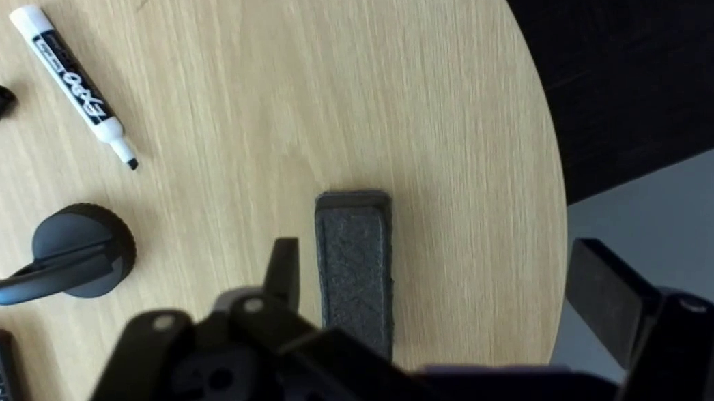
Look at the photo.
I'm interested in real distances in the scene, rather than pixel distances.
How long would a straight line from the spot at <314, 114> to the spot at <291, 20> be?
2.4 inches

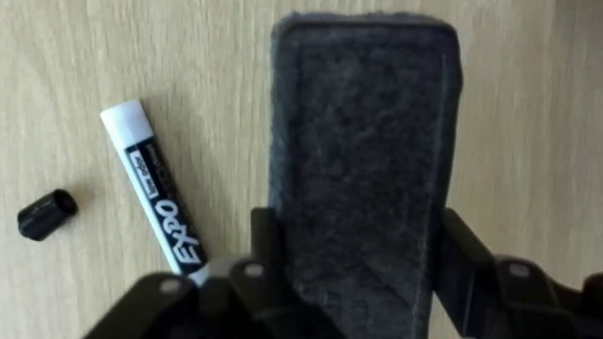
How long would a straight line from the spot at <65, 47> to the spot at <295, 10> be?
4.3 inches

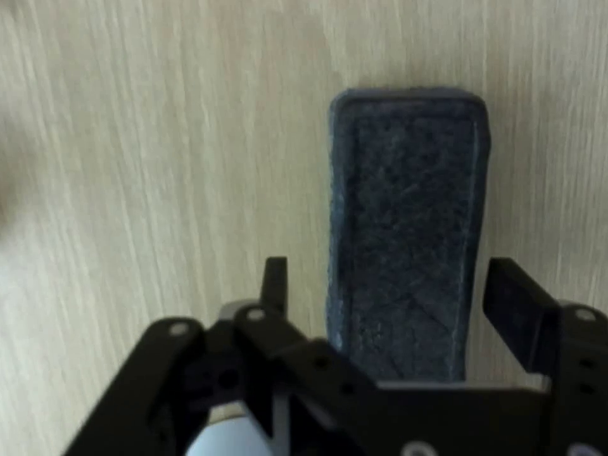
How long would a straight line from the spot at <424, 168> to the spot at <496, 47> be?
2.1 inches

